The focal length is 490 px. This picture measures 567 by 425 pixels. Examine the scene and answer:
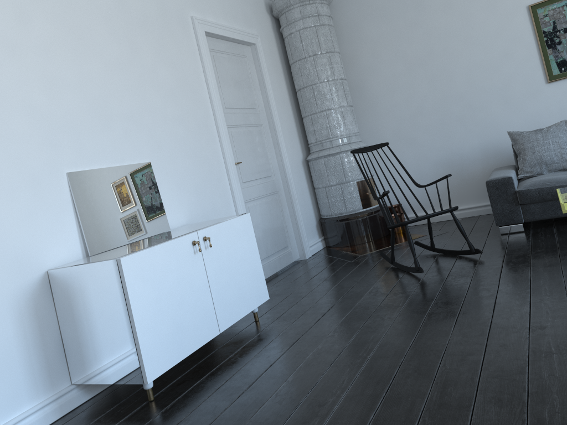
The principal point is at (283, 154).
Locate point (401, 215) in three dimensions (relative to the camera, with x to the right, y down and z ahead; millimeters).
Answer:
(1305, 675, 5381)

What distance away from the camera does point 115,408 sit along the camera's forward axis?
243 cm

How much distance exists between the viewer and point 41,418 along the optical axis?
2383 millimetres

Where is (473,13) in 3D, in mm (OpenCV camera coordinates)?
(2022, -1503, 5199)

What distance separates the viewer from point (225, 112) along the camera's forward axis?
4.54m

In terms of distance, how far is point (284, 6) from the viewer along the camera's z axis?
5.47m

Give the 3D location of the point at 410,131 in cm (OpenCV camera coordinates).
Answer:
(146, -26, 560)

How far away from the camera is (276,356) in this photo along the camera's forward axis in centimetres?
262

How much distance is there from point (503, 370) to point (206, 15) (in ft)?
12.2

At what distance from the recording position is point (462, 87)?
5305mm

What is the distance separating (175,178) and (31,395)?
65.8 inches

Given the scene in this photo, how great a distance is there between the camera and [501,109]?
515 centimetres

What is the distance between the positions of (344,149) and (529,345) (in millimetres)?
3358

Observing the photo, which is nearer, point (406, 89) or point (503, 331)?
point (503, 331)

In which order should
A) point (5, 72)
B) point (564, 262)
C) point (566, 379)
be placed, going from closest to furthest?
point (566, 379) < point (5, 72) < point (564, 262)

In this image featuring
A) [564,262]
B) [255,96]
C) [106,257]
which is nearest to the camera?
[564,262]

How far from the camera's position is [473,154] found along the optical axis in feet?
17.4

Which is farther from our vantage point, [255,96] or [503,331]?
[255,96]

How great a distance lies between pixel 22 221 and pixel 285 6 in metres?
3.81

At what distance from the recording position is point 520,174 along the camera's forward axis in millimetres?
4495

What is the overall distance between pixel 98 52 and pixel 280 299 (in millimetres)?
2231

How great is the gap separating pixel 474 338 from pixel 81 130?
2467mm

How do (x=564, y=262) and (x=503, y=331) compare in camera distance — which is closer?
(x=503, y=331)
